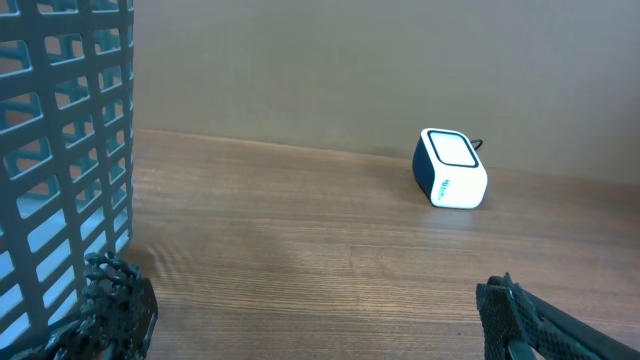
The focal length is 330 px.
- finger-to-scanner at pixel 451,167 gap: 17.4 inches
